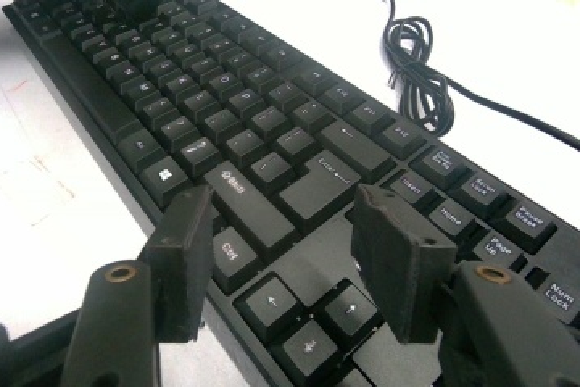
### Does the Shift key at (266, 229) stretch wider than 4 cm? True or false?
false

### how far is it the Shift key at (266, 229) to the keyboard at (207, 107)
roughly 7.7 cm

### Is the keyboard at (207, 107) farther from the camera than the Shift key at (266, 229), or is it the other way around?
the keyboard

